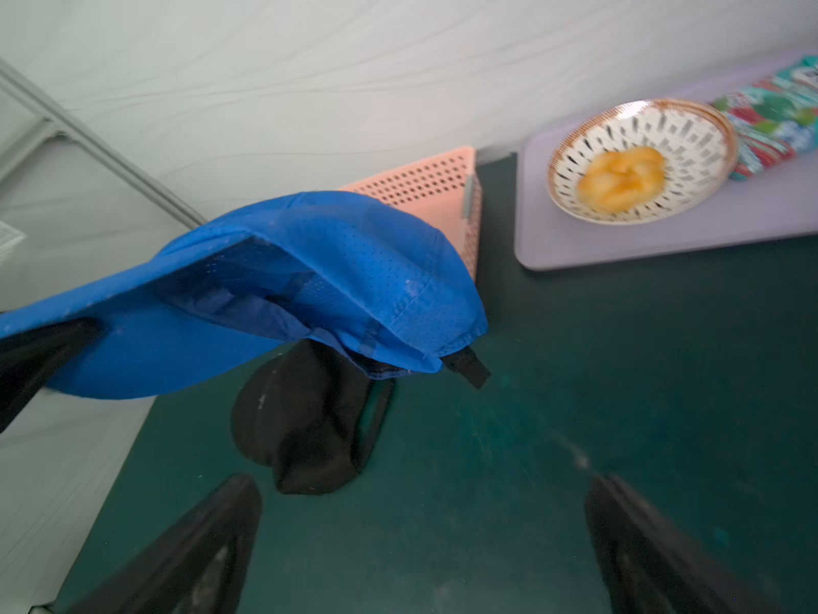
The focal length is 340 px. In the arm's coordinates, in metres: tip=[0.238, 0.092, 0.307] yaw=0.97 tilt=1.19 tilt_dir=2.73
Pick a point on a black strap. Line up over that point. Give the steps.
Black strap: at (376, 431)
Where the gripper would land: (565, 568)
Gap right in the image ≈ -0.198 m
Gap up in the image ≈ 0.136 m
Image right, in the arm's axes = (cos(yaw), sin(yaw)) = (cos(0.97), sin(0.97)) = (0.565, 0.825)
Image up, in the arm's axes = (-sin(yaw), cos(yaw)) = (-0.825, 0.565)
Move = gap right * image right + gap up * image up = -0.198 * (0.565, 0.825) + 0.136 * (-0.825, 0.565) = (-0.224, -0.087) m
Goal = tip + move = (0.238, 0.092) + (-0.224, -0.087) = (0.014, 0.005) m
Length of the move = sqrt((-0.224)^2 + (-0.087)^2) = 0.240 m
Lined up before the move (within 0.02 m)? 0.240 >= 0.02, so no
